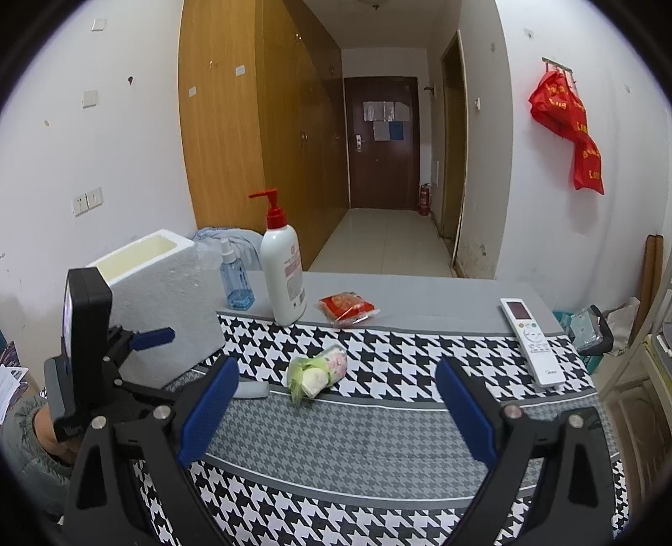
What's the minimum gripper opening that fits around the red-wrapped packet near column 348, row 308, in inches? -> 2.9 inches.
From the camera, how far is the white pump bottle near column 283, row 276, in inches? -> 13.6 inches.
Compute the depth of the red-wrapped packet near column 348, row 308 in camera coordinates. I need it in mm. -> 370 millimeters.
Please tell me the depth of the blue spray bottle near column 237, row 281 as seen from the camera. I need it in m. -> 0.409 meters.
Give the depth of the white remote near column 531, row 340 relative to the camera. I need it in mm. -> 281 millimeters.
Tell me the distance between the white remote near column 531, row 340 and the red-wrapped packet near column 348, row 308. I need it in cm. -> 27.7 centimeters.
